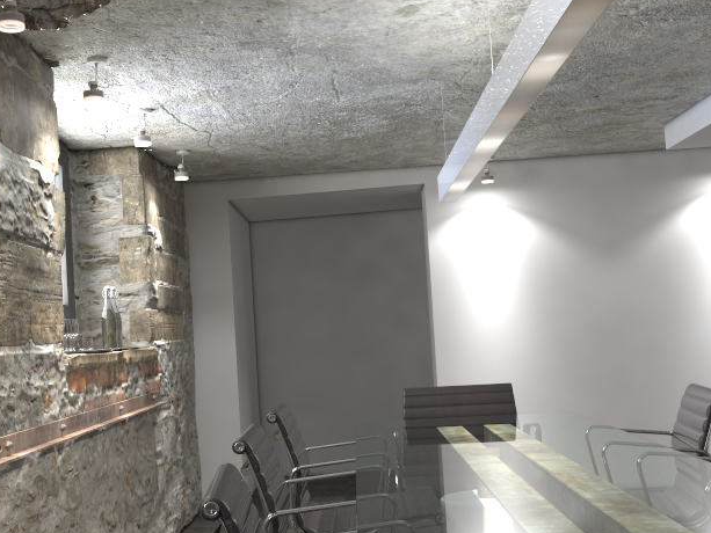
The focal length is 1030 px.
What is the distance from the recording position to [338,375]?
26.4 ft

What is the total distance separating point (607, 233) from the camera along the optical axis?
6.75m

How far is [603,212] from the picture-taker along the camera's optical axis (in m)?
6.76

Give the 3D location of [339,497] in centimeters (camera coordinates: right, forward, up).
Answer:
(-11, 683, -154)

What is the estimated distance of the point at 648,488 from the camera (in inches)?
92.6

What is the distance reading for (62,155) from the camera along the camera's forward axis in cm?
513

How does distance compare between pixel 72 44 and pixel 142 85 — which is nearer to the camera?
pixel 72 44

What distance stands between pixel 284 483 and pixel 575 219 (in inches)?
164

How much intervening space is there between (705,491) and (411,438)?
4.85 feet

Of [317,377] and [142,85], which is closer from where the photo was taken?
[142,85]

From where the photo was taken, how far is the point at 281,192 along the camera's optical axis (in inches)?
266

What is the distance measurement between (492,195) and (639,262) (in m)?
1.02

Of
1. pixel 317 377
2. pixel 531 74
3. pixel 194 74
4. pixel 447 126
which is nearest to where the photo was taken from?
pixel 531 74

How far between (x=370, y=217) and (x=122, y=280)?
3.10 meters

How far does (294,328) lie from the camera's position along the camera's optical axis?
26.5 feet

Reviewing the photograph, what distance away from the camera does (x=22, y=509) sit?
10.2 feet

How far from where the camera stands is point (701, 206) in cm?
676

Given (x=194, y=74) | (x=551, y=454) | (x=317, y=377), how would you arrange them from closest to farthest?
(x=551, y=454) → (x=194, y=74) → (x=317, y=377)

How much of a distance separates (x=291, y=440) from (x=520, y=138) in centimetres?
305

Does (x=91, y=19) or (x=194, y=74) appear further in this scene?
(x=194, y=74)

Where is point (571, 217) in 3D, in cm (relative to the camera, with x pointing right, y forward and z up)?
(138, 676, 32)

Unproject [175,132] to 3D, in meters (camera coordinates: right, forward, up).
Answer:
(-0.91, 5.15, 0.68)

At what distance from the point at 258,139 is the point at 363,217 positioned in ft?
8.93
